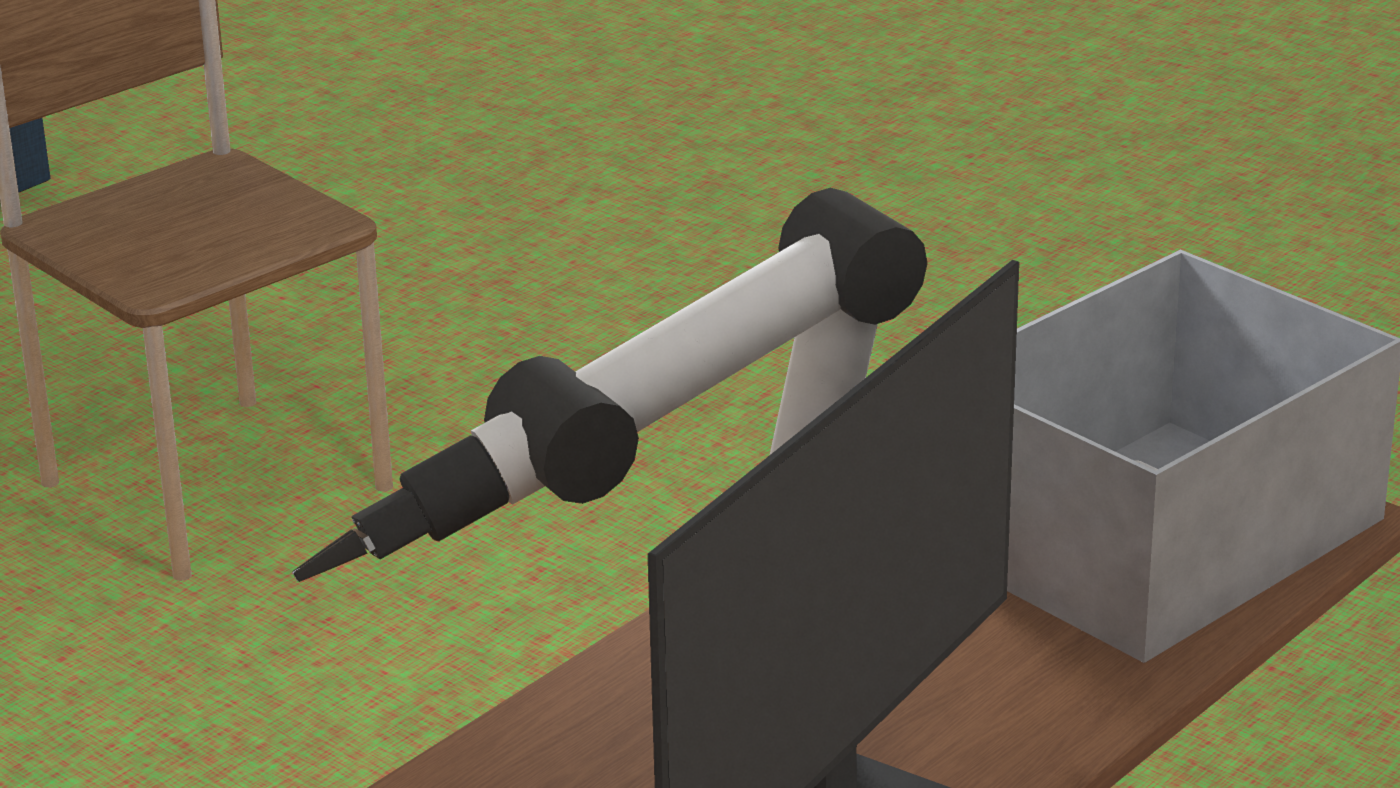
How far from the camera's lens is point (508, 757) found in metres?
2.90

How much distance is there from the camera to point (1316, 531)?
10.378ft

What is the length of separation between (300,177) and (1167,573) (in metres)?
3.12

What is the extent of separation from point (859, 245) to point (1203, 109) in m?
3.40

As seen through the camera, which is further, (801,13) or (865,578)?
(801,13)

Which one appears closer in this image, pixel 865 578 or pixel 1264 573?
pixel 865 578

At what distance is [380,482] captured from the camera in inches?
186.53

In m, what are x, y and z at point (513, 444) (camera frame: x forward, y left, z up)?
(2.596, 0.162, -0.044)

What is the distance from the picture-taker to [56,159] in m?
5.88

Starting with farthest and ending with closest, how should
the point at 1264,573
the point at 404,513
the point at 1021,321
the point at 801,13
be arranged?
the point at 801,13, the point at 1021,321, the point at 1264,573, the point at 404,513

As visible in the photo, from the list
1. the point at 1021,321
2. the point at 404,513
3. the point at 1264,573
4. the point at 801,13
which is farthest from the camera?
the point at 801,13

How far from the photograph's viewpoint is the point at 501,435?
260.0 cm

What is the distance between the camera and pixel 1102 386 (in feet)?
10.90

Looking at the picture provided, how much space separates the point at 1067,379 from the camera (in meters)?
3.27

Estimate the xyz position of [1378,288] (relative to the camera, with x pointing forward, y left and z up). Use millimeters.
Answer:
(5298, -1200, 187)

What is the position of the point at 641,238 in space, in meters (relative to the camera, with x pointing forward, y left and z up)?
(5.527, 0.108, 0.287)

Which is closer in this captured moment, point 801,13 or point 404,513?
point 404,513

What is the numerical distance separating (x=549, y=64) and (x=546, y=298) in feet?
3.52

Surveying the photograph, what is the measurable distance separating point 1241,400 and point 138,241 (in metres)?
1.87

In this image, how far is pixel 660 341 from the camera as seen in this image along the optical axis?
2.67m

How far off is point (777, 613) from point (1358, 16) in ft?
13.86

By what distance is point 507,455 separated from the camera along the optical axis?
8.510 ft

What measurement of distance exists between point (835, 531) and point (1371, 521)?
35.14 inches
